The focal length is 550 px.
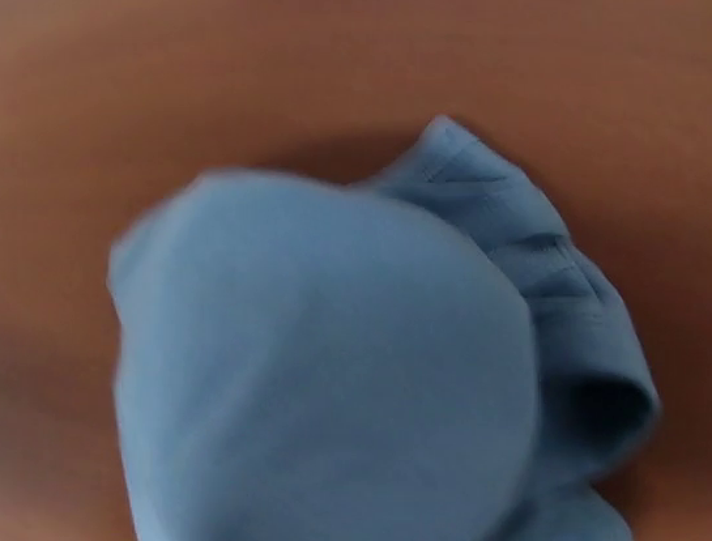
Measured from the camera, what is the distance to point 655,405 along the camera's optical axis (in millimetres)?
174

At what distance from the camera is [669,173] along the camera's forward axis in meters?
0.20

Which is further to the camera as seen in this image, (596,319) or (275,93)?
(275,93)

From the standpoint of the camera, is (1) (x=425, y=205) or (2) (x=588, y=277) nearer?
(2) (x=588, y=277)

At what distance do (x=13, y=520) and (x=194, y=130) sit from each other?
0.24 metres

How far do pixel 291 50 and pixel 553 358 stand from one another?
0.19 meters

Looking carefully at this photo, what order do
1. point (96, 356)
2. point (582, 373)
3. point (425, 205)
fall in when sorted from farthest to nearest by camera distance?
point (96, 356)
point (425, 205)
point (582, 373)

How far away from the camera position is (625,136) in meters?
0.21

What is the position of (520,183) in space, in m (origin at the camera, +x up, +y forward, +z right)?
(0.034, 0.206, 0.064)

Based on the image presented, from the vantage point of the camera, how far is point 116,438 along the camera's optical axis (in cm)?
23.1

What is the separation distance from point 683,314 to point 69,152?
326 millimetres

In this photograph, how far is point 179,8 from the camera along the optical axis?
29.6 centimetres

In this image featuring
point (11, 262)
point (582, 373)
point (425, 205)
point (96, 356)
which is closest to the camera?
point (582, 373)

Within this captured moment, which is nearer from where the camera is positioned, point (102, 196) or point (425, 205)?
point (425, 205)

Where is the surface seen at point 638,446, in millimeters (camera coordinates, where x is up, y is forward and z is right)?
(-65, 180, 107)

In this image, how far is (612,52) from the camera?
22.3 centimetres

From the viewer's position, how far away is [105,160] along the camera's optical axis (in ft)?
0.91

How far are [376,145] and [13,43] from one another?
0.33 meters

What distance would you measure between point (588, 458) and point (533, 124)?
138 millimetres

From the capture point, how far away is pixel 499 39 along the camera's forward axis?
23.8 centimetres

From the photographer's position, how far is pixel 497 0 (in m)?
0.24

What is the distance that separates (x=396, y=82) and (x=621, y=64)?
0.354ft

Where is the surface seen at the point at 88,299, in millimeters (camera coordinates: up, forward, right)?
(-14, 255, -136)
